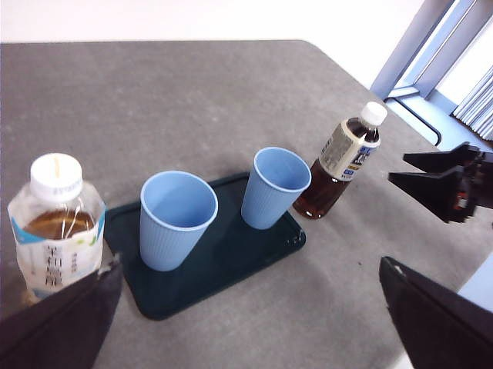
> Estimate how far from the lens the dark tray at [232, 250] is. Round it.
around 49 cm
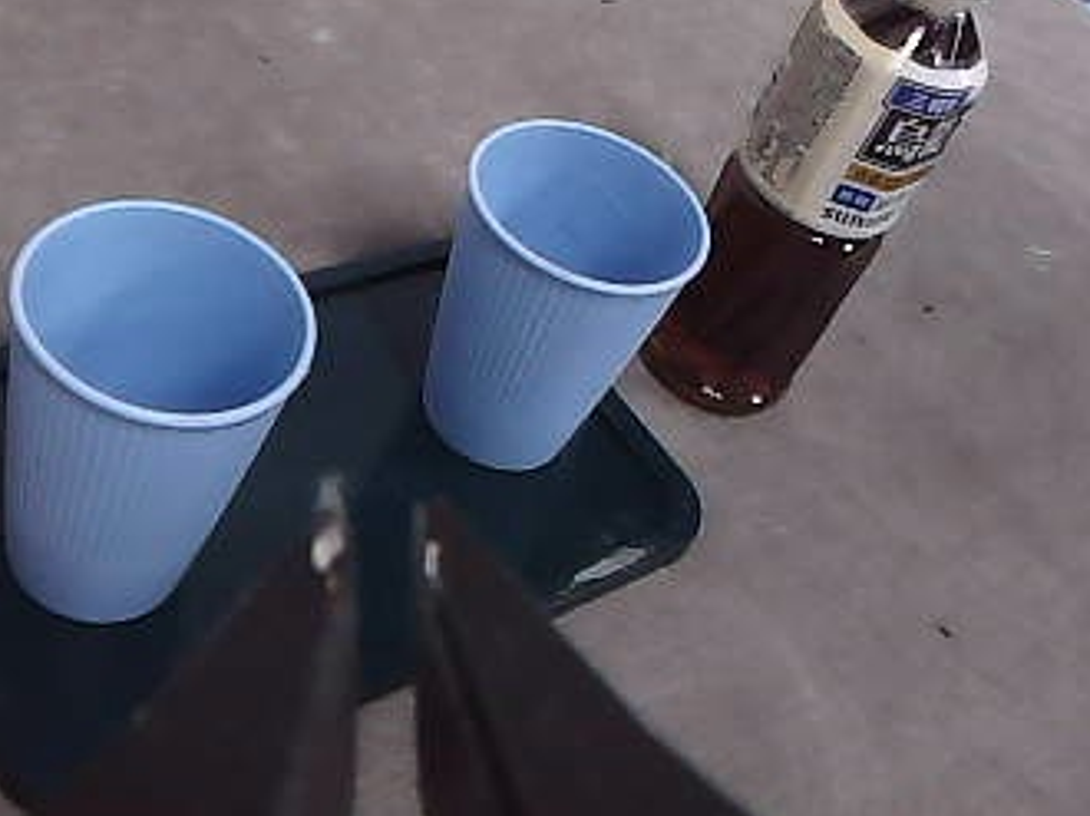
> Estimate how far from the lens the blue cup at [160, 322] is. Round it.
around 45 cm
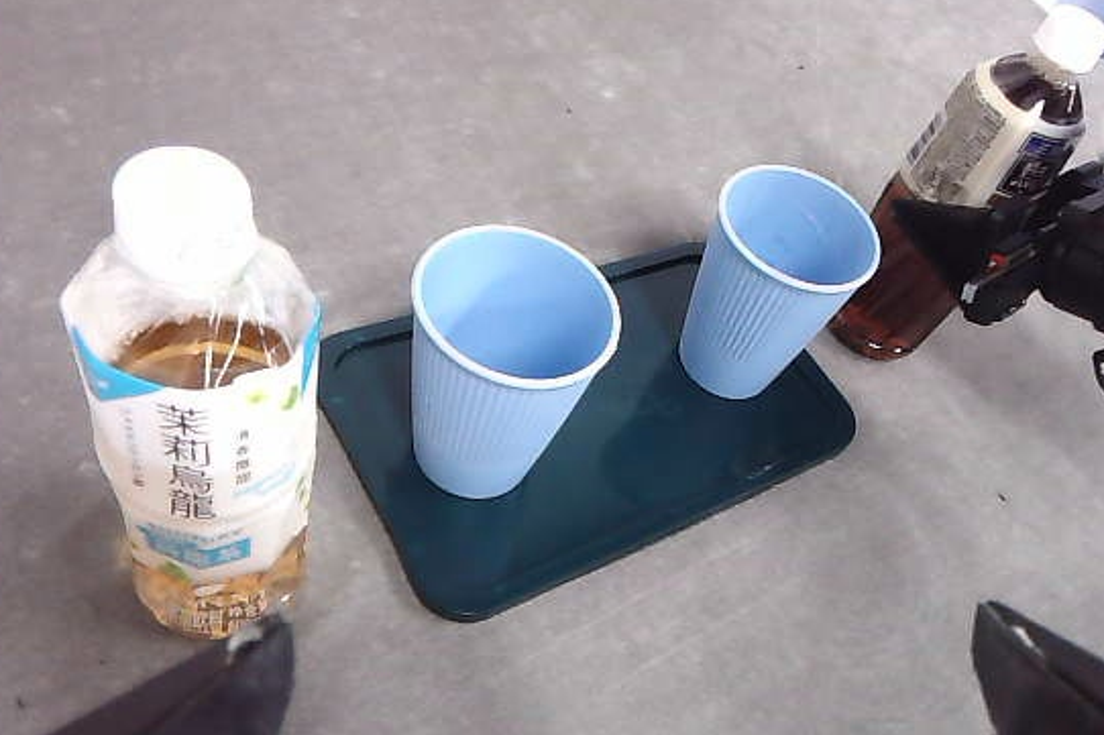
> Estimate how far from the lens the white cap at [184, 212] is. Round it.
around 22 cm
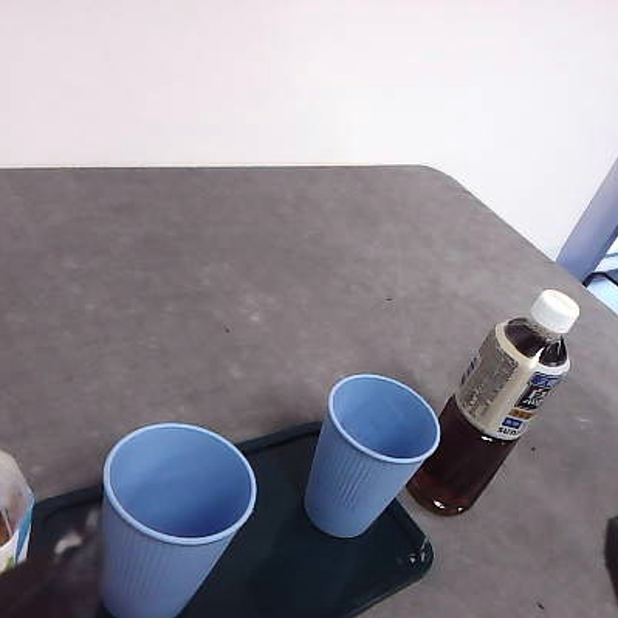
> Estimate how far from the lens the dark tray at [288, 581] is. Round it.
around 50 cm
